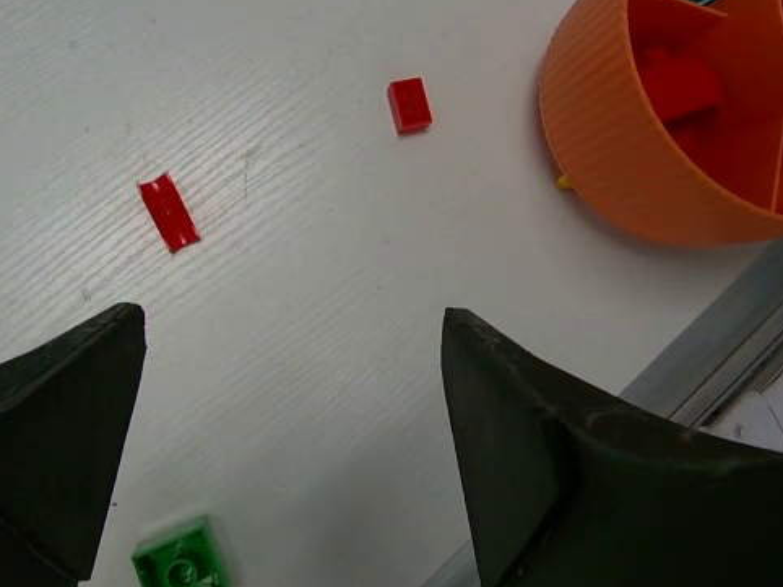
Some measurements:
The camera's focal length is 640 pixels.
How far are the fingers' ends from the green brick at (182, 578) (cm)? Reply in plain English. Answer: Looks like 17.4 centimeters.
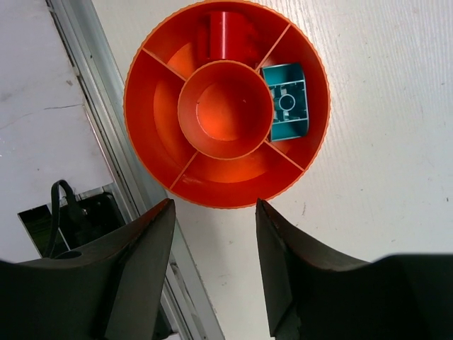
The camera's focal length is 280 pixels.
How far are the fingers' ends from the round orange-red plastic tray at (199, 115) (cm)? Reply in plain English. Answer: Looks like 13.9 centimeters.
